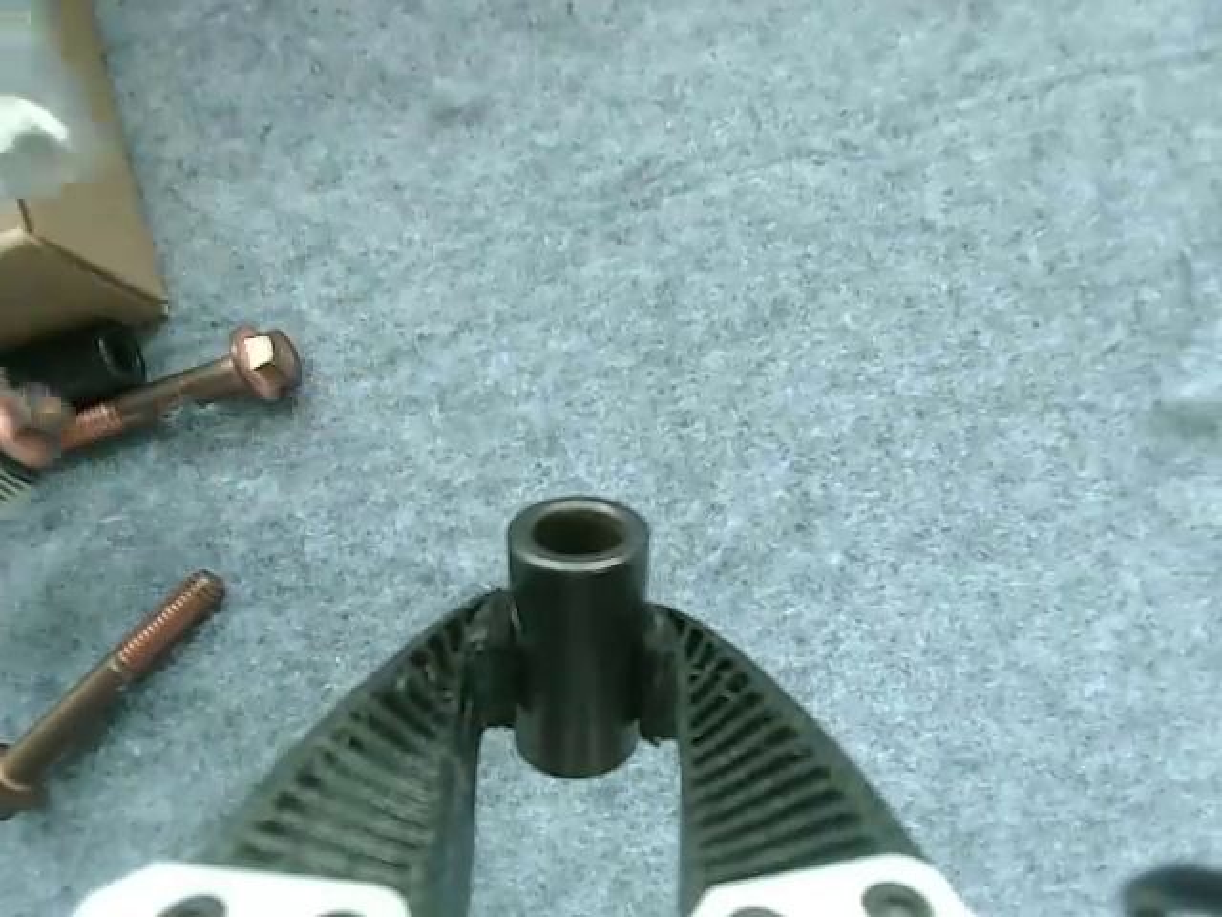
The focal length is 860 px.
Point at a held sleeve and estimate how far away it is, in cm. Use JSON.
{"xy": [579, 669], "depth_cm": 10.9}
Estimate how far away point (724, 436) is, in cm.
22.0
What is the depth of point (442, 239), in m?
0.230
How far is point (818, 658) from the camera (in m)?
0.212
